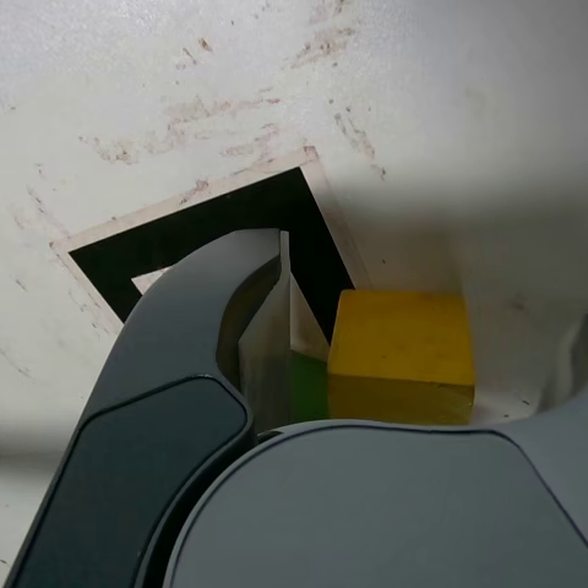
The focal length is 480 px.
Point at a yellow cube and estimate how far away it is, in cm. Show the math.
Location: (401, 355)
Opposite edges: (330, 355), (472, 360)
Size in the image = √((472 − 330)² + (360 − 355)²) = 142 px
Physical size ≈ 3.9 cm
Depth = focal length × physical size ÷ size in the image = 480 × 3.9 ÷ 142 = 13.2 cm
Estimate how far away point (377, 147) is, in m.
0.13
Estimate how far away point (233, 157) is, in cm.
14.3
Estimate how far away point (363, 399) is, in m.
0.14
